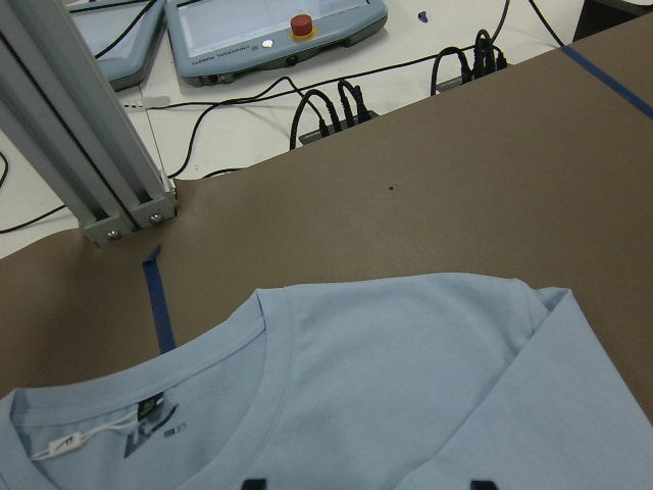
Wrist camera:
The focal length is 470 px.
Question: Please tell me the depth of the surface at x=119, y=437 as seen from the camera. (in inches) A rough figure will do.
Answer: About 11 in.

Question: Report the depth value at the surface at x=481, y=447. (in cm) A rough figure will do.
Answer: About 25 cm.

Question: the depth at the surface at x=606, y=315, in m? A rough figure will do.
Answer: About 0.28 m.

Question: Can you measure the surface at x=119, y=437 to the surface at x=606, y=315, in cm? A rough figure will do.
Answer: About 29 cm.

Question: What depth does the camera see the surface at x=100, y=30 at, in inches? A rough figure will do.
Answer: About 28 in.

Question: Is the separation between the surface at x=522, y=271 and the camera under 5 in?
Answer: No.

